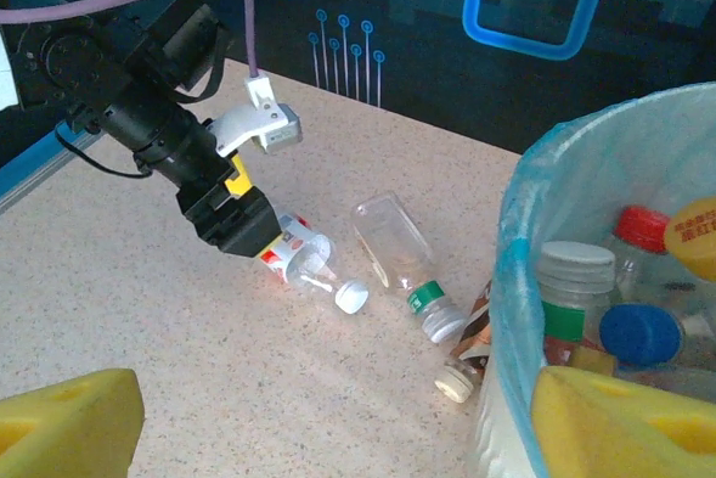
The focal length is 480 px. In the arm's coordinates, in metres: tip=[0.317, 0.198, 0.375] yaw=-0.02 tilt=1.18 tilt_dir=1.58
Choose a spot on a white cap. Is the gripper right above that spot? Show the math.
White cap: at (353, 294)
Going straight down, the gripper lands: below the image
Gap right in the image ≈ -0.005 m
Gap up in the image ≈ 0.216 m
Image right, in the arm's axes = (cos(yaw), sin(yaw)) = (cos(-0.02), sin(-0.02)) = (1.000, -0.020)
Image up, in the arm's axes = (-sin(yaw), cos(yaw)) = (0.020, 1.000)
Move = gap right · image right + gap up · image up = -0.005 · (1.000, -0.020) + 0.216 · (0.020, 1.000) = (-0.001, 0.216) m
New position = tip + move = (0.317, 0.198) + (-0.001, 0.216) = (0.316, 0.414) m
Distance to move = √((-0.001)² + 0.216²) = 0.216 m
Lined up (within 0.02 m)? 0.216 ≥ 0.02, so no
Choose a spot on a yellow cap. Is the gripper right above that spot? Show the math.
Yellow cap: at (689, 234)
Going straight down, the gripper lands: below the image
Gap right in the image ≈ 0.134 m
Gap up in the image ≈ 0.081 m
Image right, in the arm's axes = (cos(yaw), sin(yaw)) = (cos(-0.02), sin(-0.02)) = (1.000, -0.020)
Image up, in the arm's axes = (-sin(yaw), cos(yaw)) = (0.020, 1.000)
Move = gap right · image right + gap up · image up = 0.134 · (1.000, -0.020) + 0.081 · (0.020, 1.000) = (0.136, 0.078) m
New position = tip + move = (0.317, 0.198) + (0.136, 0.078) = (0.453, 0.276) m
Distance to move = √(0.136² + 0.078²) = 0.157 m
Lined up (within 0.02 m)? 0.157 ≥ 0.02, so no
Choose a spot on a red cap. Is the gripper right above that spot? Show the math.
Red cap: at (641, 225)
Going straight down, the gripper lands: below the image
Gap right in the image ≈ 0.171 m
Gap up in the image ≈ 0.144 m
Image right, in the arm's axes = (cos(yaw), sin(yaw)) = (cos(-0.02), sin(-0.02)) = (1.000, -0.020)
Image up, in the arm's axes = (-sin(yaw), cos(yaw)) = (0.020, 1.000)
Move = gap right · image right + gap up · image up = 0.171 · (1.000, -0.020) + 0.144 · (0.020, 1.000) = (0.174, 0.141) m
New position = tip + move = (0.317, 0.198) + (0.174, 0.141) = (0.491, 0.339) m
Distance to move = √(0.174² + 0.141²) = 0.224 m
Lined up (within 0.02 m)? 0.224 ≥ 0.02, so no
